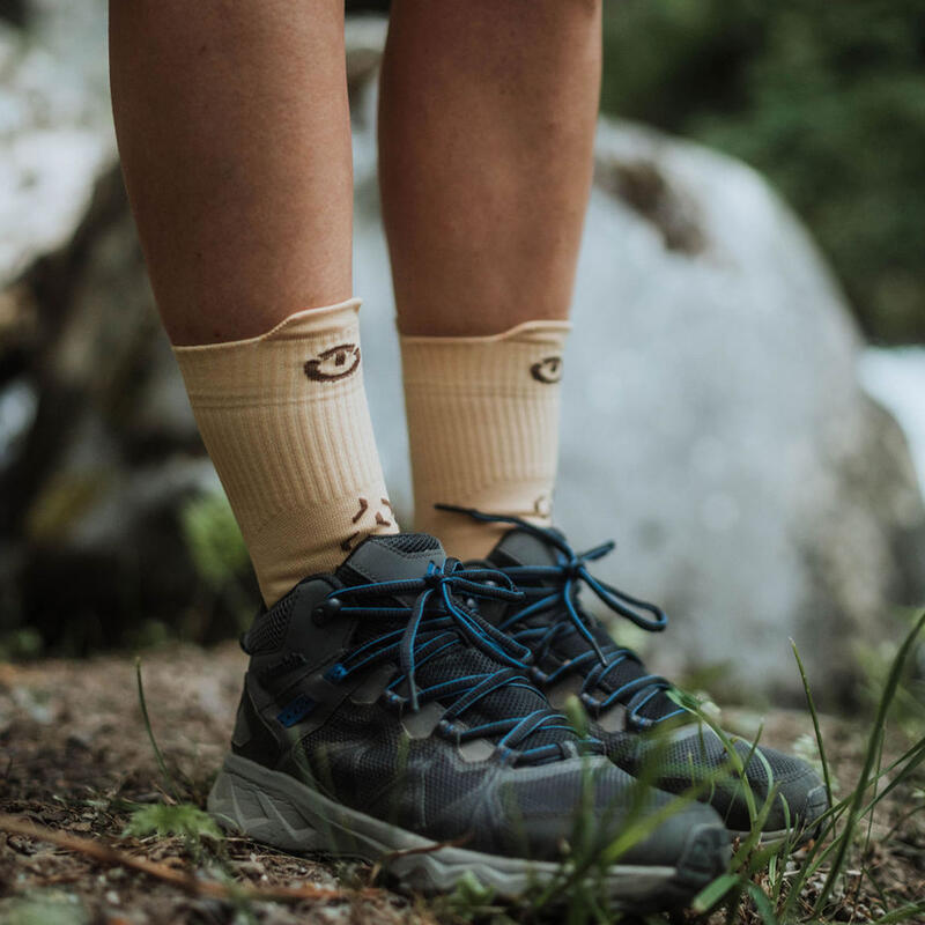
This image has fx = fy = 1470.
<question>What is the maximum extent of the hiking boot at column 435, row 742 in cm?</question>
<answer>About 26.9 centimeters.</answer>
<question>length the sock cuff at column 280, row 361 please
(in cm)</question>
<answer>About 9.3 centimeters.</answer>
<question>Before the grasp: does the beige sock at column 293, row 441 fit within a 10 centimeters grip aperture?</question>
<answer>Yes.</answer>
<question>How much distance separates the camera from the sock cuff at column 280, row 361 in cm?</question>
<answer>About 76.1 centimeters.</answer>
